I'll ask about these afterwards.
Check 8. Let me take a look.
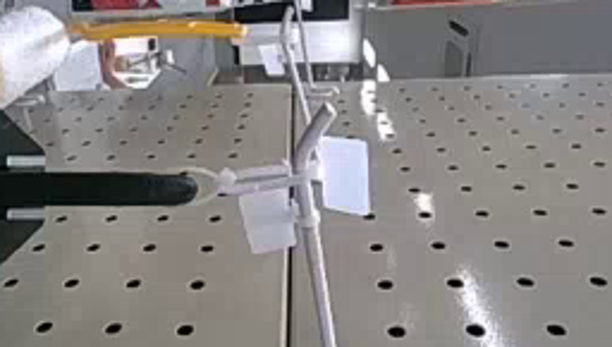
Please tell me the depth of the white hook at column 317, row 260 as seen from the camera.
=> Roughly 14.7 centimeters from the viewpoint.
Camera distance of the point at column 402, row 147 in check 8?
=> I'd say 36.6 centimeters.
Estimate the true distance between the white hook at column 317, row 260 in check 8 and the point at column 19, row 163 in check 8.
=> About 8.7 centimeters apart.
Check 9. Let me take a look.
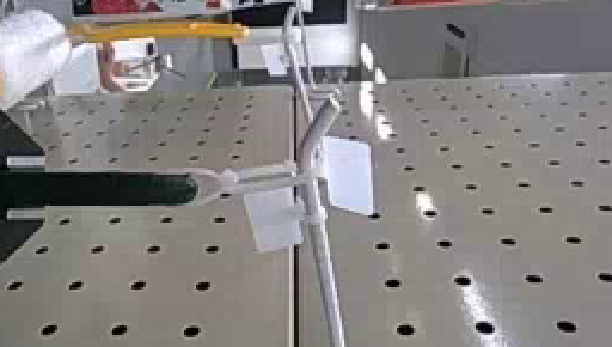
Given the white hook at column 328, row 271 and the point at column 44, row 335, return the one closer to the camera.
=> It's the white hook at column 328, row 271.
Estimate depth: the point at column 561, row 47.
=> The camera is 283.8 centimeters from the point at column 561, row 47.
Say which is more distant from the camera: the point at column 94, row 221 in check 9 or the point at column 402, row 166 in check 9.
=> It's the point at column 402, row 166 in check 9.
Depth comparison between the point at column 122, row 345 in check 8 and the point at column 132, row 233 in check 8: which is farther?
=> Farther: the point at column 132, row 233 in check 8
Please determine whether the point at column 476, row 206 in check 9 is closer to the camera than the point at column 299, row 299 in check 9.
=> no
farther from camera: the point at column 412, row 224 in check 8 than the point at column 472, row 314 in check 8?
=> yes
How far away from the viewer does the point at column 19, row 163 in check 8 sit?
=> Looks like 13.5 centimeters.
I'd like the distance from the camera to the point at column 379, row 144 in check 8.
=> Close to 37.0 centimeters.
